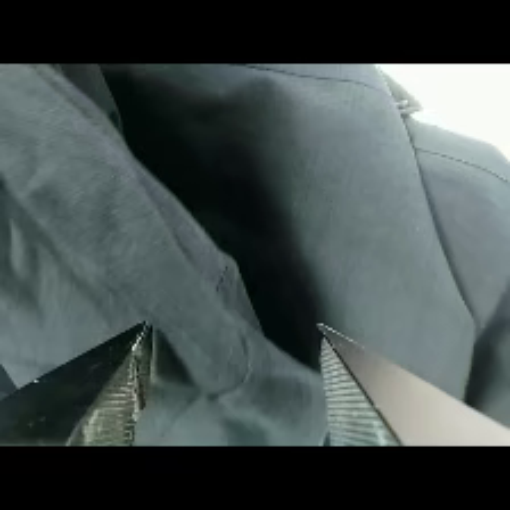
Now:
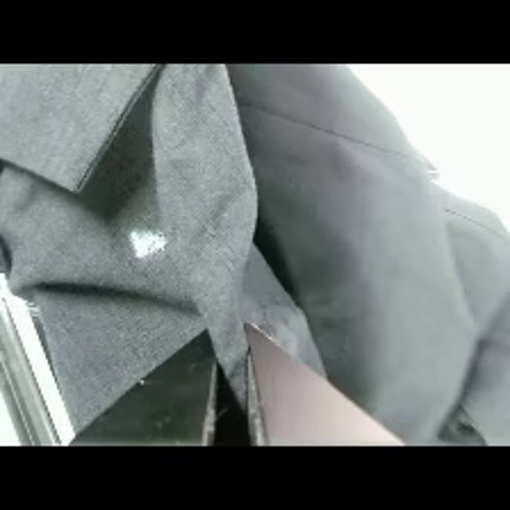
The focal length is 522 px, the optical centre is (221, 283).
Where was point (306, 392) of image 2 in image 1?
on the gripper
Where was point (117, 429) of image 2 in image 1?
on the gripper
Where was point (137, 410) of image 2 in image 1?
on the gripper
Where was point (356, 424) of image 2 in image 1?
on the gripper
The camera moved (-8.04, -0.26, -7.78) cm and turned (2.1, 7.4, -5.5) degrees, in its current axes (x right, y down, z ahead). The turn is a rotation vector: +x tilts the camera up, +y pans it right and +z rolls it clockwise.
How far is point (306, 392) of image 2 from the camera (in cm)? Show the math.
Same point in image 1: it moves with the camera, so can't triangulate
Depth ≈ 11.7 cm
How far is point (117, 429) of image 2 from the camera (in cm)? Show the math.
Same point in image 1: it moves with the camera, so can't triangulate
Depth ≈ 10.0 cm
